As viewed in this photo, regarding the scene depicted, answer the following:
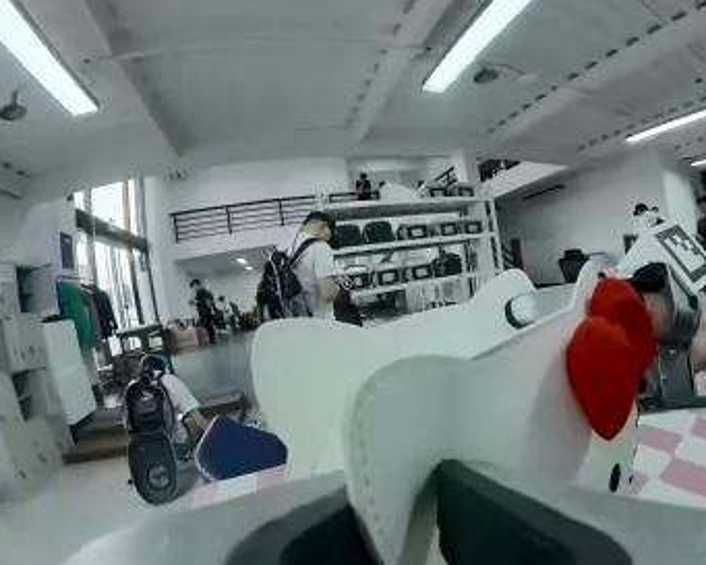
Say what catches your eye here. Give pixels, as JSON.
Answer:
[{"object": "backpack", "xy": [431, 406]}]

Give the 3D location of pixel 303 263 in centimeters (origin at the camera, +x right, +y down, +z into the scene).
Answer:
(-31.7, -12.0, 201.8)

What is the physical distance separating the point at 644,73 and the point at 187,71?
14.587ft

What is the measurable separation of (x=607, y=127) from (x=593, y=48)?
2340 mm

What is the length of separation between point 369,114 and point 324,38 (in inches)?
42.45

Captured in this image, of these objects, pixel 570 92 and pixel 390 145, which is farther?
pixel 390 145

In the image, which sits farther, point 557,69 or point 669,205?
point 669,205

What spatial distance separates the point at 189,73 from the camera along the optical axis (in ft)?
7.39

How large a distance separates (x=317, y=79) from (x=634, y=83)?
350.9cm

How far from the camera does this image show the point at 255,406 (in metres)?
3.28

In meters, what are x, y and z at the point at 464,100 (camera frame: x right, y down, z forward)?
(1.208, -2.138, 3.220)

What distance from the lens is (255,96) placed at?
9.161 feet

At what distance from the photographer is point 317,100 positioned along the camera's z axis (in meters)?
3.03

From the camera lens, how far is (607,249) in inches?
200.78

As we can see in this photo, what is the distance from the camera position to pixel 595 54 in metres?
2.12

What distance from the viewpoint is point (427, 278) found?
3.45 m

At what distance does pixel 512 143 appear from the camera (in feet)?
13.95

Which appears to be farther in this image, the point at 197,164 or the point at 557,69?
the point at 197,164
